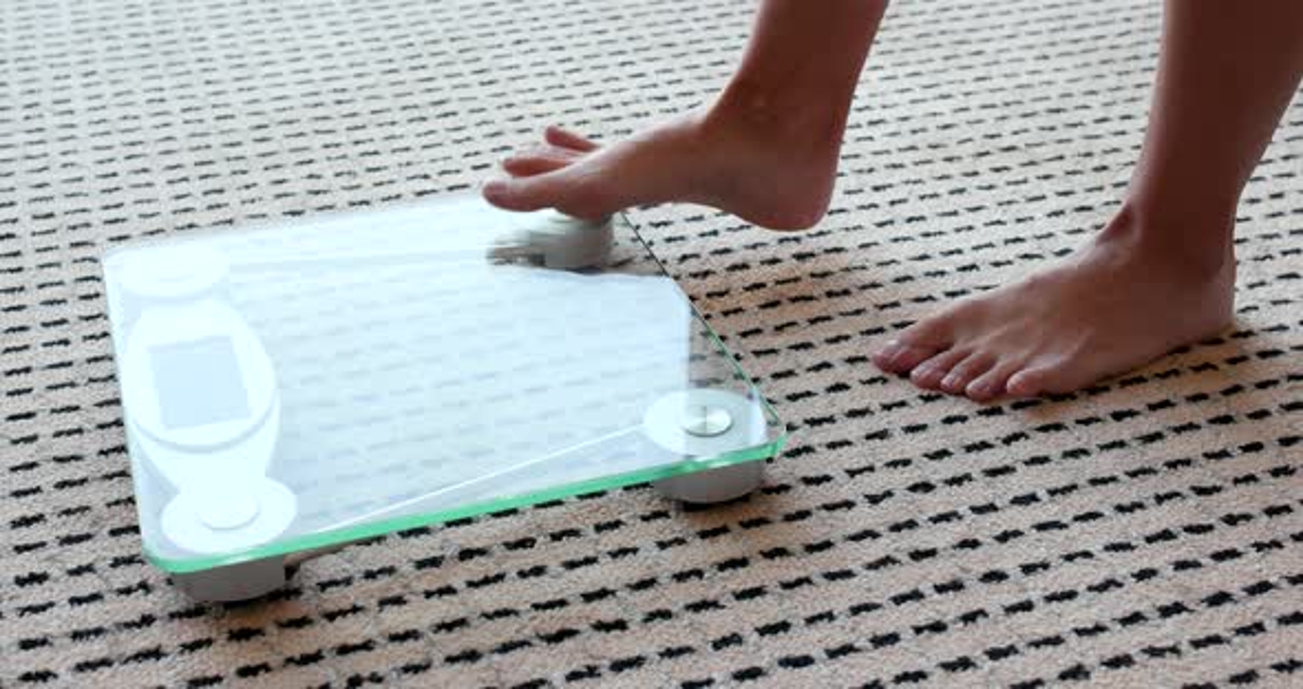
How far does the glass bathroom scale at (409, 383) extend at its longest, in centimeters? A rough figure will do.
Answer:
29 cm
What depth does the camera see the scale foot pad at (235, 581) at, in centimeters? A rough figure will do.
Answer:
114 cm
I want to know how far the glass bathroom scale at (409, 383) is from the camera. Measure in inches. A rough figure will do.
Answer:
49 in
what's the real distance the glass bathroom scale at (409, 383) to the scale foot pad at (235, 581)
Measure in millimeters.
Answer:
150 mm
